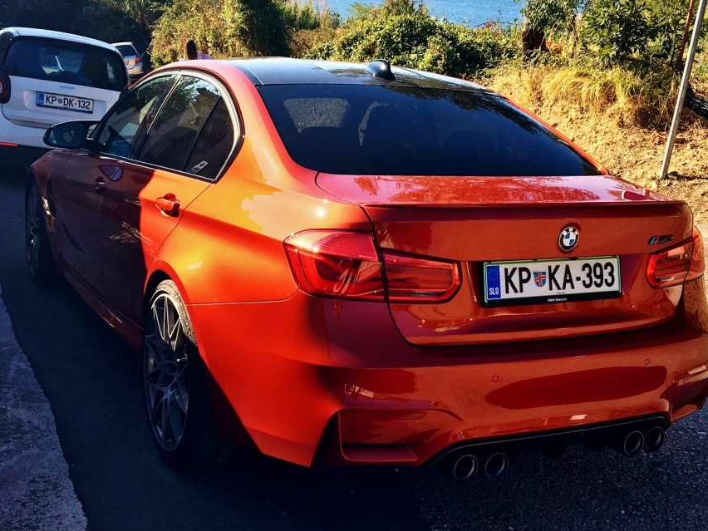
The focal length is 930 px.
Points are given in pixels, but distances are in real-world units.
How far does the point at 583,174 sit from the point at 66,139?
2.99 meters

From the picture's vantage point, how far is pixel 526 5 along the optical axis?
16292mm

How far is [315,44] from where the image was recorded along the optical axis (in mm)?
25352

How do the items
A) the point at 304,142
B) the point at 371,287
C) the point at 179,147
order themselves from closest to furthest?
the point at 371,287 → the point at 304,142 → the point at 179,147

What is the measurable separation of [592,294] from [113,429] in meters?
2.17

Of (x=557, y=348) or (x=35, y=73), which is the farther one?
(x=35, y=73)

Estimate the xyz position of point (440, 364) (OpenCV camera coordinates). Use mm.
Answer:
(269, 306, 2877)

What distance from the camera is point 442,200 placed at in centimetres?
299

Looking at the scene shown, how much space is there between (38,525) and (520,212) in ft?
6.44

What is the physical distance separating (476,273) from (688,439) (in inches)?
75.6

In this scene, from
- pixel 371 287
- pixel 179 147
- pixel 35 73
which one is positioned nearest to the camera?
pixel 371 287

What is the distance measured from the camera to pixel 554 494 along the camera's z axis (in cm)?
370

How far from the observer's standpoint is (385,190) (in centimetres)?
306

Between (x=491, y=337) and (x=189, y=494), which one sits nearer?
(x=491, y=337)

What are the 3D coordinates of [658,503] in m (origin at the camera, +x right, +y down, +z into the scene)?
(1.19, 0.93, 3.65)

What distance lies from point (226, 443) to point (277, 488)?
14.0 inches

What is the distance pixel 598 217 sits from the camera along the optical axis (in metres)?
3.11

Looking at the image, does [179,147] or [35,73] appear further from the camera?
[35,73]

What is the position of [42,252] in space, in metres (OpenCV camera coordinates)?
(-1.97, -0.08, 5.86)

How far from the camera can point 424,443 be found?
9.58ft

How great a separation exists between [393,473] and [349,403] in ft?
3.68

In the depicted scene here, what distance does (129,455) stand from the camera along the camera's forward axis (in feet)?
12.6

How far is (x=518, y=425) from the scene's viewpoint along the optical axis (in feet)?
9.82
